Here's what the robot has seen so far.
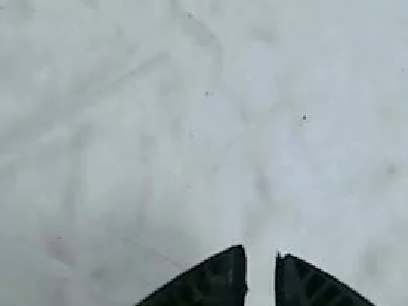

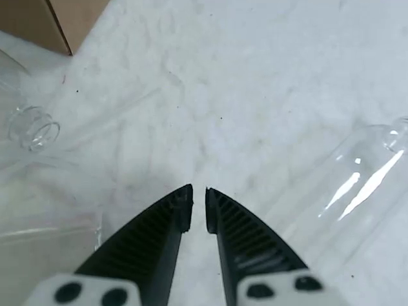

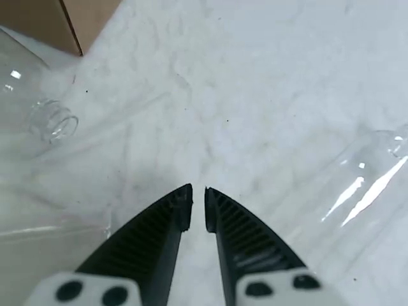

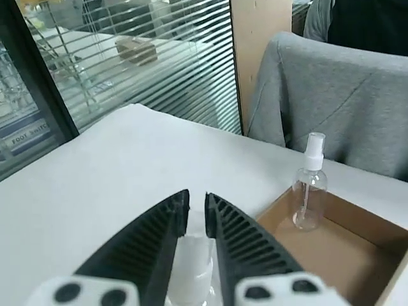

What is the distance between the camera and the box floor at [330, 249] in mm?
Its depth is about 364 millimeters.

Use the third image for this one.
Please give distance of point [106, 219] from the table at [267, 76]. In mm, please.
They're about 128 millimeters apart.

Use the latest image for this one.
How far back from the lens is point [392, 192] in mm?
Maybe 416 millimeters.

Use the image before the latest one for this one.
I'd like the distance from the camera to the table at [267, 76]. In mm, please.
Roughly 186 millimeters.

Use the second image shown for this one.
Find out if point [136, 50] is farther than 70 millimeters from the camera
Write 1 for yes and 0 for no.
1

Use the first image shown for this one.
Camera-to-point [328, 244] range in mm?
161 millimeters or so.

